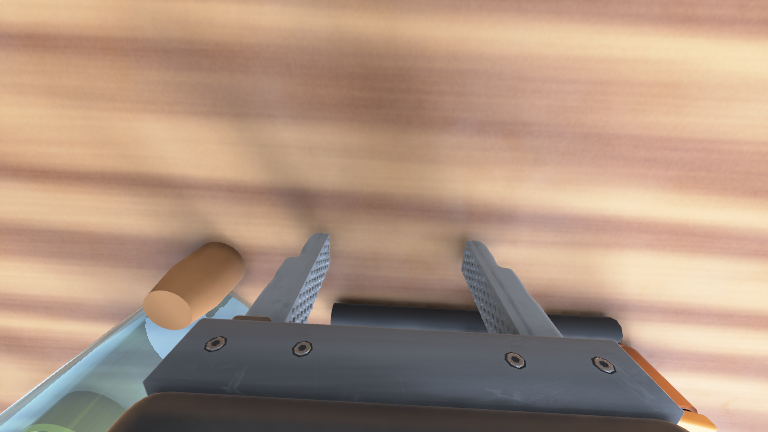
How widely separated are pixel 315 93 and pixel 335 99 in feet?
0.034

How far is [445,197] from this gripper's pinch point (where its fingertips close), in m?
0.042

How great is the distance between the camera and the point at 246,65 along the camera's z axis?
0.138 metres

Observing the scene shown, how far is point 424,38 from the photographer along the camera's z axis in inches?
5.20

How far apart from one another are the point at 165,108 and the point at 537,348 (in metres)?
0.194

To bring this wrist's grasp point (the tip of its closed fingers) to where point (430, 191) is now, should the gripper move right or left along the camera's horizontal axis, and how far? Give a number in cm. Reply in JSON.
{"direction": "right", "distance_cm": 1.9}

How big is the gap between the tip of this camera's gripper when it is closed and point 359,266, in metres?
0.029

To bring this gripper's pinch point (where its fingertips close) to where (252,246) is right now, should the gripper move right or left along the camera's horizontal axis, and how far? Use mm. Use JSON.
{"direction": "left", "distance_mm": 90}

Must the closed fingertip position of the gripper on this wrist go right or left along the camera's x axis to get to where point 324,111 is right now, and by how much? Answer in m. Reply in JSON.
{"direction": "left", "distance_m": 0.038}

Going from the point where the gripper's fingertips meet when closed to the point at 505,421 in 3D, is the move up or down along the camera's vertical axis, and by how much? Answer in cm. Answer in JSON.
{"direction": "down", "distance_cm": 1.7}

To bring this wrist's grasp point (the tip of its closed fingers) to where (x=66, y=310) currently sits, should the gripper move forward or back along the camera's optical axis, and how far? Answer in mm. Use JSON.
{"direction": "forward", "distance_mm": 34}

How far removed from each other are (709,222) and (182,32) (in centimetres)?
30.0

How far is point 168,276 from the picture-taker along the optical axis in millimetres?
142

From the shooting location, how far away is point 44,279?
188 mm

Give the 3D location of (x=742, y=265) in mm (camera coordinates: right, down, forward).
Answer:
(217, 30, 168)

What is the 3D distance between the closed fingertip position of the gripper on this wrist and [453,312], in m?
0.057

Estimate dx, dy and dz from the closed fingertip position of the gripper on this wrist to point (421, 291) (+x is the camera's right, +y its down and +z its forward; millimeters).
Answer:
(17, 28, 20)

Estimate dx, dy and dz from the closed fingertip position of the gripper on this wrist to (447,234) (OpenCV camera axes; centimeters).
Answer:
(3.1, -1.0, 0.5)

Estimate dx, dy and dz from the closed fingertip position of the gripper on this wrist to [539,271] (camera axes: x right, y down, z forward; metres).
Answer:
(0.090, 0.014, 0.012)

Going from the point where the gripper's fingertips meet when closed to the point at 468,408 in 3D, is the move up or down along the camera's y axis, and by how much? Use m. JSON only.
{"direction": "down", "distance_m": 0.018}
